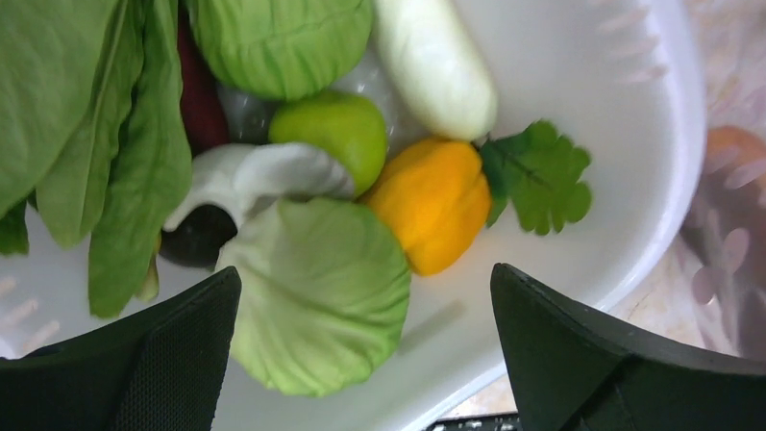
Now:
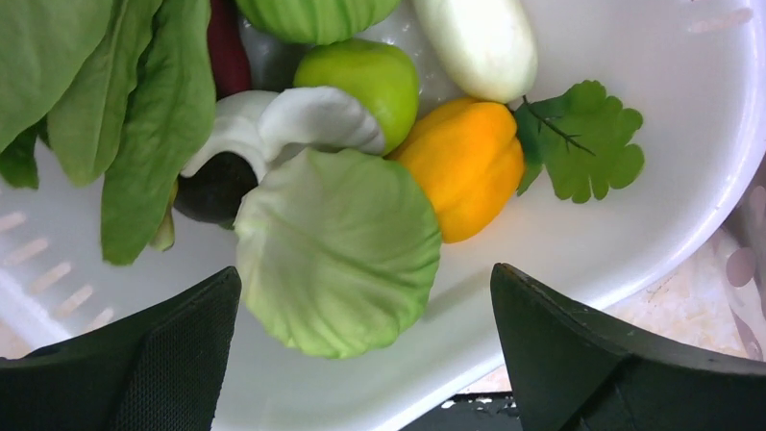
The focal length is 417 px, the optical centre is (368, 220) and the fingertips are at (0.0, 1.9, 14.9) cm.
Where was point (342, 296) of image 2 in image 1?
[314, 340]
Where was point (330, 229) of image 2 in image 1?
[299, 277]
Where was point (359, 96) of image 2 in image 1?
[328, 147]
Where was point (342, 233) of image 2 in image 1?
[311, 280]
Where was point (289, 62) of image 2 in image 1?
[265, 114]
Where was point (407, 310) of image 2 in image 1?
[378, 348]
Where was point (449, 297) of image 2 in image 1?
[425, 329]
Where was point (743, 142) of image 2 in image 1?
[676, 181]
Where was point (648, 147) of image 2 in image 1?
[596, 184]
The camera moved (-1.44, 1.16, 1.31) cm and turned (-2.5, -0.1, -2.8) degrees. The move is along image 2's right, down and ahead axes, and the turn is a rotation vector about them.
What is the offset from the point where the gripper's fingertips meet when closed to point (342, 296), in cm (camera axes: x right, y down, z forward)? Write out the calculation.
Match in image 1: (314, 340)
Lens distortion: small
Without the rotation = (314, 340) rotated by (2.5, 0.1, 2.8) degrees = (310, 318)
Shift in x = 310 - 342 = -32 px
Pixels from centre = 310 - 368 = -58 px
Depth = (focal length * move right - pixels from centre * move ahead) / shift = (417 * (-1.44) - (-58) * 1.31) / (-32) = (-600.48 - (-75.98)) / (-32) = -524.5 / (-32) = 16.4 cm
Right of the camera = (x - centre x) * depth / focal length = (342 - 368) * 16.4 / 417 = -1.0 cm
Down from the camera = (y - centre y) * depth / focal length = (296 - 220) * 16.4 / 417 = 3.0 cm
Offset = (right, down, depth) - fingertips = (-1.0, 3.0, 16.4) - (0.0, 1.9, 14.9) = (-1.0, 1.1, 1.5) cm
Would the fingertips close on that exact spot? no
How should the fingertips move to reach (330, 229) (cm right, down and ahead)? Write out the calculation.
Match in image 1: (299, 277)
Lens distortion: small
Without the rotation = (299, 277) rotated by (2.5, 0.1, 2.8) degrees = (298, 255)
Shift in x = 298 - 330 = -32 px
Pixels from centre = 298 - 368 = -70 px
Depth = (focal length * move right - pixels from centre * move ahead) / shift = (417 * (-1.44) - (-70) * 1.31) / (-32) = (-600.48 - (-91.7)) / (-32) = -508.78 / (-32) = 15.9 cm
Right of the camera = (x - centre x) * depth / focal length = (330 - 368) * 15.9 / 417 = -1.4 cm
Down from the camera = (y - centre y) * depth / focal length = (229 - 220) * 15.9 / 417 = 0.3 cm
Offset = (right, down, depth) - fingertips = (-1.4, 0.3, 15.9) - (0.0, 1.9, 14.9) = (-1.4, -1.6, 1.0) cm
Would the fingertips close on that exact spot? no
